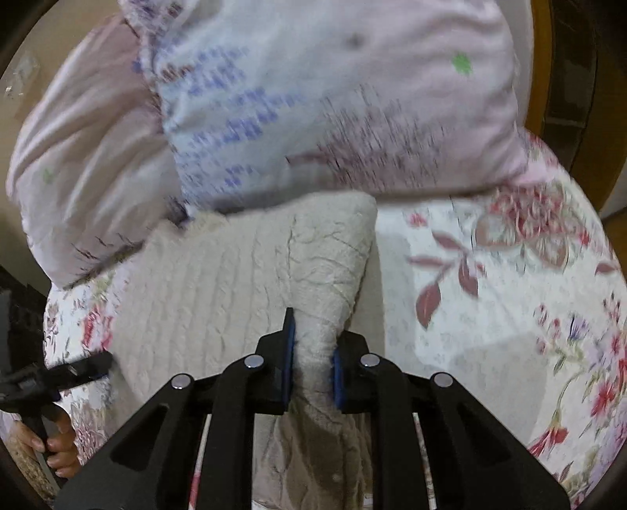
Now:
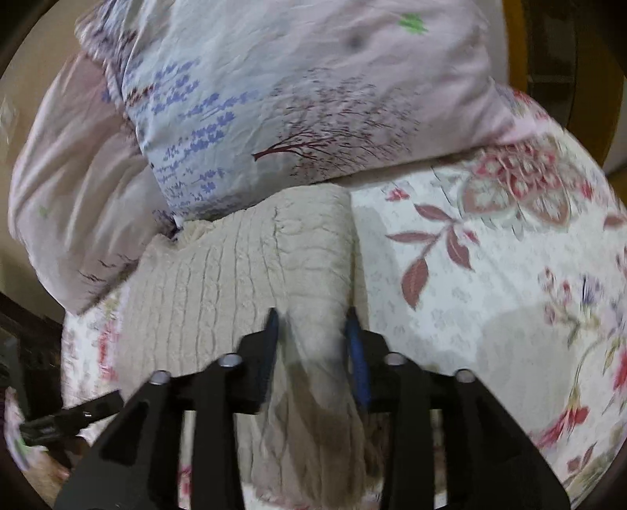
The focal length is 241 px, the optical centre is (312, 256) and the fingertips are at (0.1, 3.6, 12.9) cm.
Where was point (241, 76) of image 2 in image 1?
[291, 77]
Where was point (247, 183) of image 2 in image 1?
[275, 185]
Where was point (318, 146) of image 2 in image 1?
[353, 161]
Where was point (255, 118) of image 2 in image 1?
[298, 121]
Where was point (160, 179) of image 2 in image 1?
[181, 164]
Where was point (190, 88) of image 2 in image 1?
[233, 77]
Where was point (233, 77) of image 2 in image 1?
[282, 75]
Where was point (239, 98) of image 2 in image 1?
[284, 97]
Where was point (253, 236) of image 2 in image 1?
[271, 243]
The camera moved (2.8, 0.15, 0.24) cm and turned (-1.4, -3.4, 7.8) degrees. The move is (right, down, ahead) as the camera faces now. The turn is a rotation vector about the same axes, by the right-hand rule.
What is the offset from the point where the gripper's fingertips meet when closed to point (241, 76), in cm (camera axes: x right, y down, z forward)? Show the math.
In image 1: (291, 77)
Lens distortion: too large to triangulate
Depth ≈ 13.7 cm
Right of the camera ≈ -5.3 cm
Down from the camera ≈ -13.4 cm
Offset = (right, down, depth) − fingertips = (-5.3, -13.4, 13.7) − (0.1, 3.6, 12.9) = (-5.4, -17.0, 0.8) cm
Between the fingers? no
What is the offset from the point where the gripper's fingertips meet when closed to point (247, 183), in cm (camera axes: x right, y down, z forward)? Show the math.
In image 1: (275, 185)
Lens distortion: too large to triangulate
Depth ≈ 20.1 cm
Right of the camera ≈ -5.8 cm
Down from the camera ≈ -6.5 cm
Offset = (right, down, depth) − fingertips = (-5.8, -6.5, 20.1) − (0.1, 3.6, 12.9) = (-5.9, -10.1, 7.2) cm
Between the fingers? no
